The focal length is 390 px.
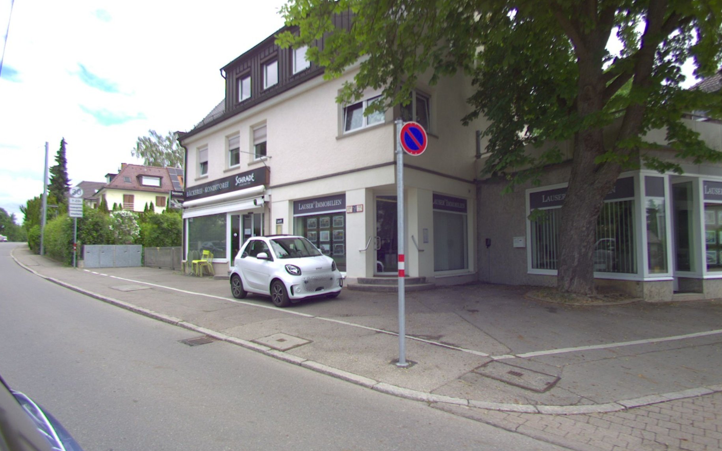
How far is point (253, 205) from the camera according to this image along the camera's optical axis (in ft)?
44.9

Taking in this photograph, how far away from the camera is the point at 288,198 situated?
13.2 m

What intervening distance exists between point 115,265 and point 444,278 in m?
18.9

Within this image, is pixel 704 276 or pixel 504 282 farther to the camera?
pixel 504 282

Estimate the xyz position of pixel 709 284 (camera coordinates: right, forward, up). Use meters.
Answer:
(8.17, 9.21, -1.33)

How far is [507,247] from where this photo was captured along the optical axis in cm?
1224

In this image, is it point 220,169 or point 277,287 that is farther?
point 220,169

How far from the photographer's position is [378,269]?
11519 millimetres

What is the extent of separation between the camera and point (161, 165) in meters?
66.0

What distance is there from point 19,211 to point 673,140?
6462 centimetres

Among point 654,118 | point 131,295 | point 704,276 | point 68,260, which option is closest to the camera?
point 654,118

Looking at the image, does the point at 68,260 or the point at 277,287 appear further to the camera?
the point at 68,260

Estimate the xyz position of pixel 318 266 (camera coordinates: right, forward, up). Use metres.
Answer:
(-0.95, 8.82, -0.89)

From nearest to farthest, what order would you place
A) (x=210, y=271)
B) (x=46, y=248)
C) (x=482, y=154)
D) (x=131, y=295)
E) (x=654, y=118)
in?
(x=654, y=118) → (x=131, y=295) → (x=482, y=154) → (x=210, y=271) → (x=46, y=248)

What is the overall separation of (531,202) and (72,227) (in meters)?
22.7

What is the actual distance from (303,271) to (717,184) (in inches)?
399

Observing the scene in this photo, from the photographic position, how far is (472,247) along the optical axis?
43.4ft

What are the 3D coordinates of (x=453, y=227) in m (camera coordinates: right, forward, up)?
(3.24, 13.79, -0.08)

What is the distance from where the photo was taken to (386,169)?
10369 millimetres

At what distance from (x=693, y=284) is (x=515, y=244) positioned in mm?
4144

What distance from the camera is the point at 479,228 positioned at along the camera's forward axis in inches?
524

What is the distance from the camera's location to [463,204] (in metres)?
13.2

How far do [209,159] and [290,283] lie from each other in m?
11.1
